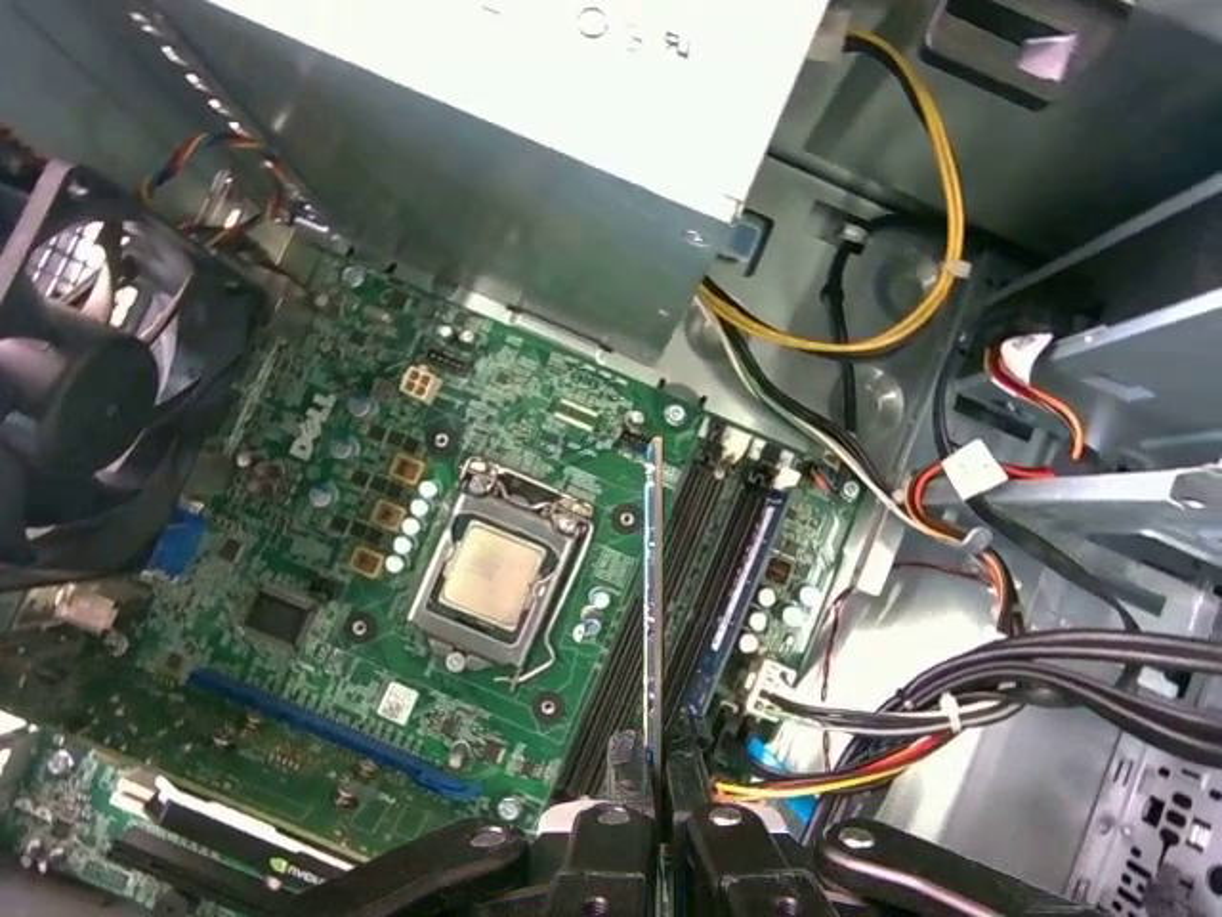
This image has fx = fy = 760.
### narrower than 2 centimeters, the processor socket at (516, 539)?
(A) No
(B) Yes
(A)

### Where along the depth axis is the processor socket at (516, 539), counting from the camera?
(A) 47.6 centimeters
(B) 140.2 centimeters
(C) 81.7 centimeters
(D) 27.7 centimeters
(D)

